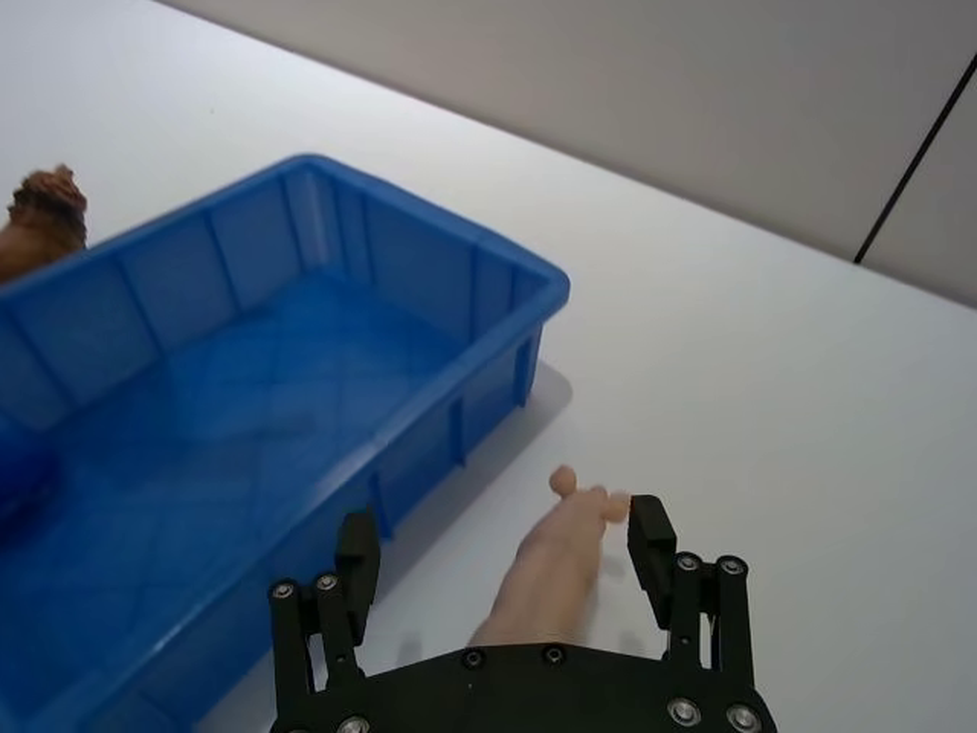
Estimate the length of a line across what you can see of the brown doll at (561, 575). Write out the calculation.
Real size ≈ 2.7 cm
Opposite edges: (517, 554), (591, 590)
Size in the image = √((591 - 517)² + (590 - 554)²) = 82 px
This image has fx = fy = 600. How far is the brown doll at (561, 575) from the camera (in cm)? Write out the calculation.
Distance from the camera = focal length × real size / size in the image = 600 × 2.7 / 82 = 19.8 cm
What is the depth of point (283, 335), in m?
0.327
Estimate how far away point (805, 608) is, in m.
0.238
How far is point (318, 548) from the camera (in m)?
0.205
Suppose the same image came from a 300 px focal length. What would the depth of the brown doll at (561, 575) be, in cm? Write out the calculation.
Distance from the camera = focal length × real size / size in the image = 300 × 2.7 / 82 = 9.9 cm
